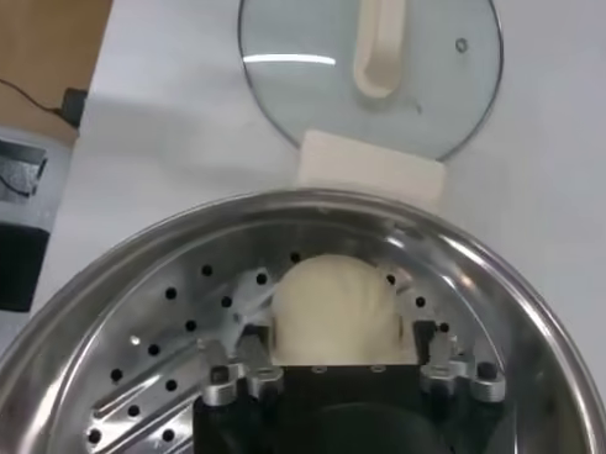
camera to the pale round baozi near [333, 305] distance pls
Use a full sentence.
The z-distance from the camera to the pale round baozi near [333, 305] is 22.7 centimetres.
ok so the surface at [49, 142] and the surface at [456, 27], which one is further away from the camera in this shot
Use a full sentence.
Given the surface at [49, 142] and the surface at [456, 27], the farther one from the lens is the surface at [49, 142].
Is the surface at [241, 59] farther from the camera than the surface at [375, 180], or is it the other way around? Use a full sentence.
Of the surface at [241, 59] and the surface at [375, 180], the more distant from the viewpoint is the surface at [241, 59].
